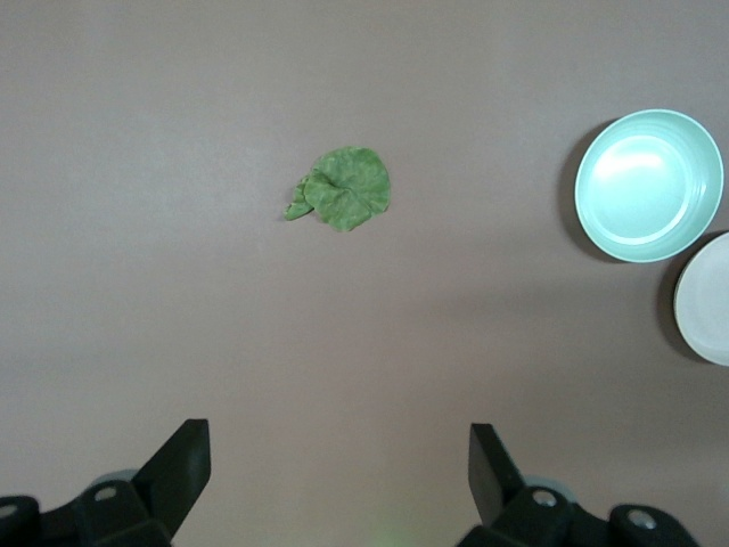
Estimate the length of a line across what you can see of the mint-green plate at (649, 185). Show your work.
Physical size ≈ 19.9 cm
Edges: (649, 109), (649, 261)
Size in the image = 261 − 109 = 152 px
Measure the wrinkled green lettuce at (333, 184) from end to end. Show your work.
Physical size ≈ 11.7 cm
Edges: (303, 178), (388, 197)
Size in the image = √((388 − 303)² + (197 − 178)²) = 87 px
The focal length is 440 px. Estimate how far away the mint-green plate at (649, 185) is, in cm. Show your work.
Distance from the camera = focal length × physical size / size in the image = 440 × 19.9 / 152 = 57.6 cm
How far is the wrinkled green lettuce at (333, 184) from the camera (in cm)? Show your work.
Distance from the camera = focal length × physical size / size in the image = 440 × 11.7 / 87 = 59.2 cm
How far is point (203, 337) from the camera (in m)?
0.629
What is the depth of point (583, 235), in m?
0.615
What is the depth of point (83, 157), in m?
0.584
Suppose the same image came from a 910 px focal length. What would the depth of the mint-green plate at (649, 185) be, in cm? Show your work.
Distance from the camera = focal length × physical size / size in the image = 910 × 19.9 / 152 = 119.1 cm
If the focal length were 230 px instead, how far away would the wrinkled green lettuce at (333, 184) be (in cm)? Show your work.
Distance from the camera = focal length × physical size / size in the image = 230 × 11.7 / 87 = 30.9 cm
